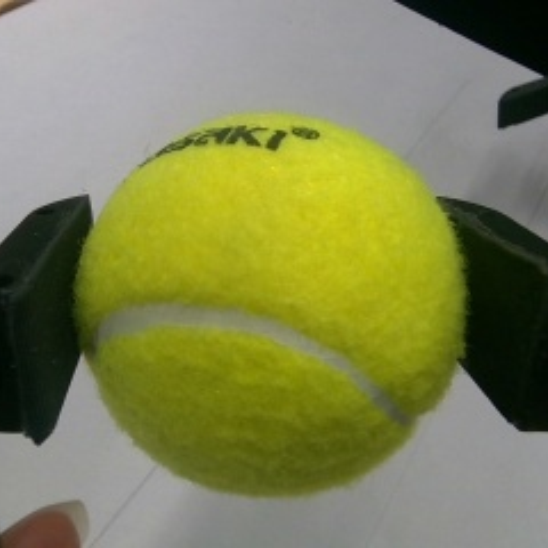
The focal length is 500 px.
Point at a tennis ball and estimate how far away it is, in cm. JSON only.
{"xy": [270, 277], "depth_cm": 7.0}
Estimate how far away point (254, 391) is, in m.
0.073
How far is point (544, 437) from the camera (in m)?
0.256
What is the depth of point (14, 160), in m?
0.295
